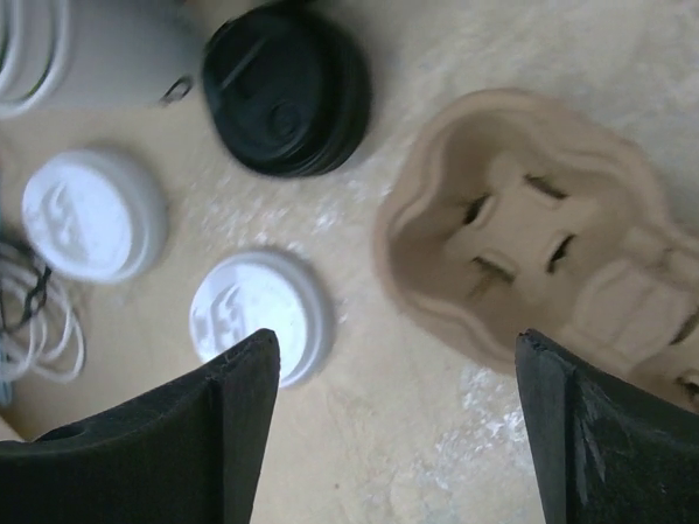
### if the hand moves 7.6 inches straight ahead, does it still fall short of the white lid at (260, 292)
no

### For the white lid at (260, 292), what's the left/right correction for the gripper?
About 84 millimeters left.

